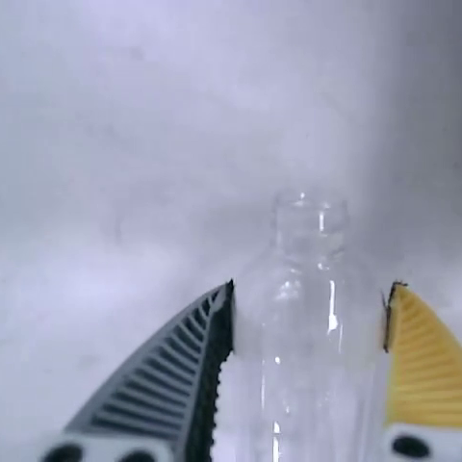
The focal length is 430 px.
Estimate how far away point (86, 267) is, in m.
0.145
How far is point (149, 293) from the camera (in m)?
0.147
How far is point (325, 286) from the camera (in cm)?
13.0
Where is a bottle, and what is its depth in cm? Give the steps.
Position in the image: (309, 320)
Edges: (235, 325), (382, 325)
Size in pixels = 382 - 235 = 147 px
Physical size ≈ 4.4 cm
Distance = focal length · physical size / size in pixels = 430 · 4.4 / 147 = 12.9 cm
